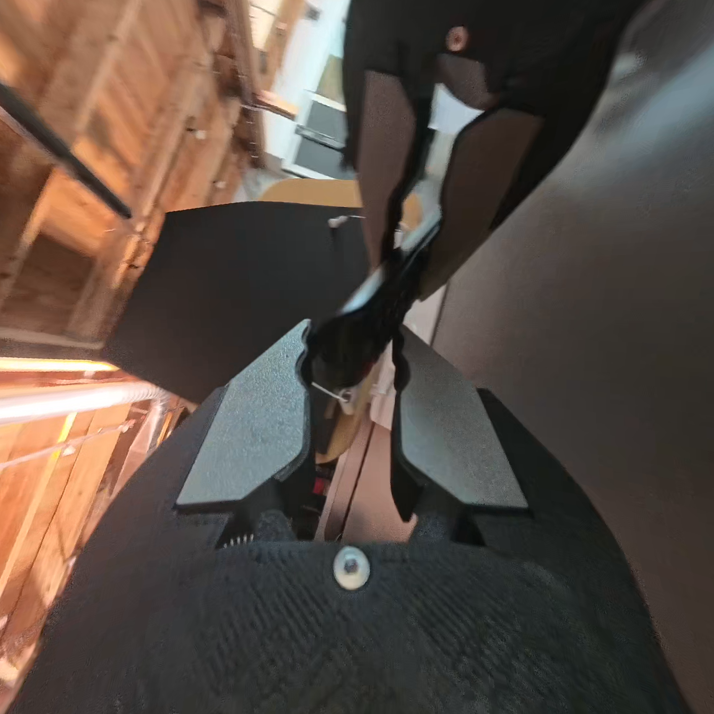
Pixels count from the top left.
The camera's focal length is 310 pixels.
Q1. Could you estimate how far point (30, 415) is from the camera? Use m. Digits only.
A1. 2.300

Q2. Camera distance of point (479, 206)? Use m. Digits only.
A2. 0.130

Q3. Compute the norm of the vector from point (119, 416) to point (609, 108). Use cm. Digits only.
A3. 602.2

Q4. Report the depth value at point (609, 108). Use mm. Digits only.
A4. 213

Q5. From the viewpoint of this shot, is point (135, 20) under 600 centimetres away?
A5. yes

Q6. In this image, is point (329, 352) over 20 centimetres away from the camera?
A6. no

